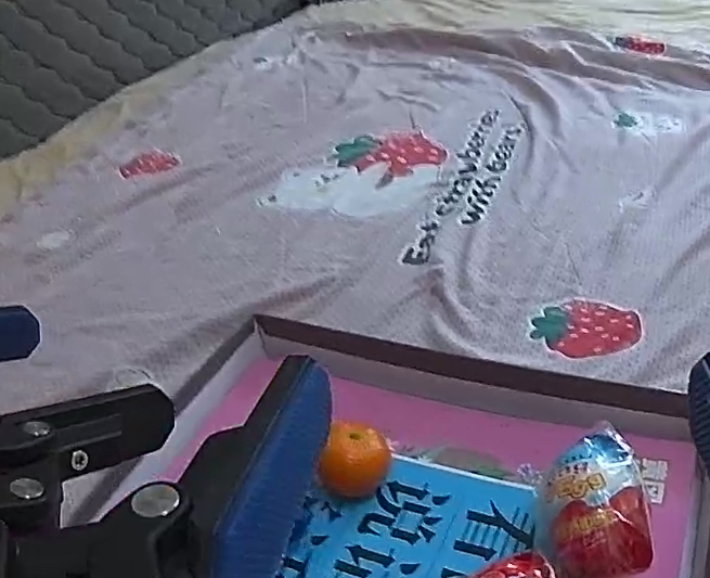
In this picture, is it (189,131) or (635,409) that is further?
(189,131)

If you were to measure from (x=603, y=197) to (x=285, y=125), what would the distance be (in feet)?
1.20

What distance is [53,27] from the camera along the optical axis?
0.86 meters

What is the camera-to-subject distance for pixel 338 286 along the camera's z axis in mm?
502

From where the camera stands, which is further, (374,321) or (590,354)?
(374,321)

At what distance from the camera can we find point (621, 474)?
10.66 inches

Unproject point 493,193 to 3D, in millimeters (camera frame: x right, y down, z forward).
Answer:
(120, -82, 564)

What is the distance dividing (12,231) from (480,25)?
751 mm

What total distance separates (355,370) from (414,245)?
0.14 m

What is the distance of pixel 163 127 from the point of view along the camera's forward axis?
0.77 m

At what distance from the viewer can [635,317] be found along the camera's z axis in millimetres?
424

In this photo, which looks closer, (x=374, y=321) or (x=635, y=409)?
(x=635, y=409)

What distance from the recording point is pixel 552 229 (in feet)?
1.68

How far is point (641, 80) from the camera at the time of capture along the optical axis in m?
0.71

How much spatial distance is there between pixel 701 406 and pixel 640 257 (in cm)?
39.3

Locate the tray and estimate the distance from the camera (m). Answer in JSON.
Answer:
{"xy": [478, 367], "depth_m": 0.382}

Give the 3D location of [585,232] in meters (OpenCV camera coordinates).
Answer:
(0.181, -0.043, 0.502)

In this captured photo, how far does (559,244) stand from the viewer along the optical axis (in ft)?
1.63
